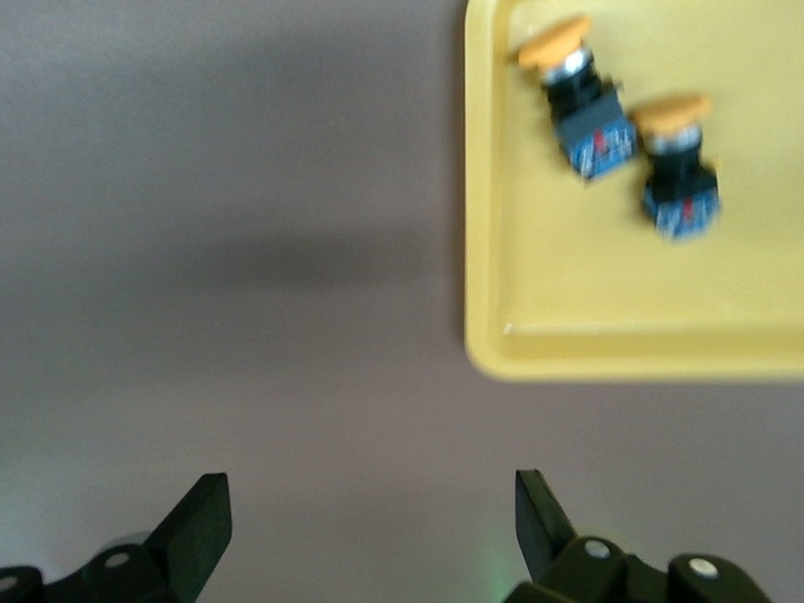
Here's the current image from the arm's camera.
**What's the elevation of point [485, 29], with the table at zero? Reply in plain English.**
Relative to the table, the height of point [485, 29] is 0.9 in.

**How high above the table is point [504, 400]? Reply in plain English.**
Measured up from the table, point [504, 400] is at 0.0 in.

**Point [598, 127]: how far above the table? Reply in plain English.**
Relative to the table, the height of point [598, 127] is 1.1 in.

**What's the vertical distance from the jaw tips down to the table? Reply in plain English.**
The fingertips are 7.7 in off the table.

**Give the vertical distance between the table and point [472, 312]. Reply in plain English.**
Point [472, 312] is 0.8 in above the table.

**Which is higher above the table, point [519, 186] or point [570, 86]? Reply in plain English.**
The one that's higher is point [570, 86].

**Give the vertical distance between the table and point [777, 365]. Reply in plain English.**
Relative to the table, the height of point [777, 365] is 0.9 in.

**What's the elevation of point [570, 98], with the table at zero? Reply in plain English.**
Relative to the table, the height of point [570, 98] is 0.9 in.

